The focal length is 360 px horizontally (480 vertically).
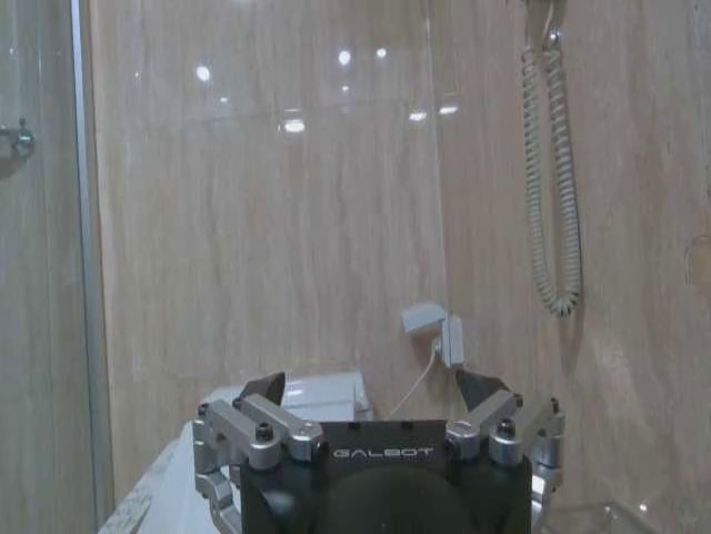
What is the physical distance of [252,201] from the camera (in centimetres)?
88.8

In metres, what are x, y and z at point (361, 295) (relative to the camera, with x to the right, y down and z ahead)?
(0.010, 0.045, 0.877)

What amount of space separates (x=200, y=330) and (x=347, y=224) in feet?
1.34

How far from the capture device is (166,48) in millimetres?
902

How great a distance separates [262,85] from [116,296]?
0.54 metres

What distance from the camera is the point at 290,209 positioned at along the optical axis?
88.6cm

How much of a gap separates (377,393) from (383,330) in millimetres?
115

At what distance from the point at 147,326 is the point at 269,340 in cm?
30.4

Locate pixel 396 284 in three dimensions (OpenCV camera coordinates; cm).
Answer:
(9.4, 2.4, 87.8)

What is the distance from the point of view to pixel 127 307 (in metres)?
0.88

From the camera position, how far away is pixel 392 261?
2.879 feet

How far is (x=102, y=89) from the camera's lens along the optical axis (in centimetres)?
89.5

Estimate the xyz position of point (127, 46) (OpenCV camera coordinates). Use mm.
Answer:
(-583, -426, 900)

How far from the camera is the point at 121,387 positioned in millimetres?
871

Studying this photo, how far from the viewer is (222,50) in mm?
899

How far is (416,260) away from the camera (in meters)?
0.88

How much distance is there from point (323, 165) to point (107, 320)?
0.61 meters

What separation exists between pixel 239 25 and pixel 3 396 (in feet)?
2.74
